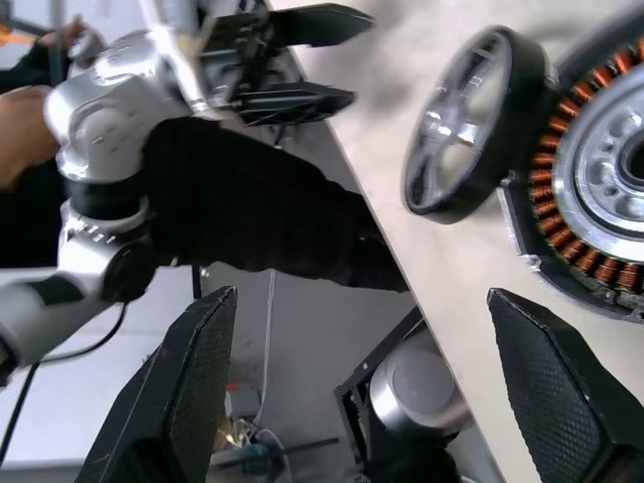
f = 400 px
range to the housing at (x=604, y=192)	127 mm
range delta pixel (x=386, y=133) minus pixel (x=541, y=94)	104 mm
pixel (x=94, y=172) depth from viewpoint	310 mm
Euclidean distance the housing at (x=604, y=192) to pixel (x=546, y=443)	90 mm
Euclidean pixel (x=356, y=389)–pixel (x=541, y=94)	370 mm
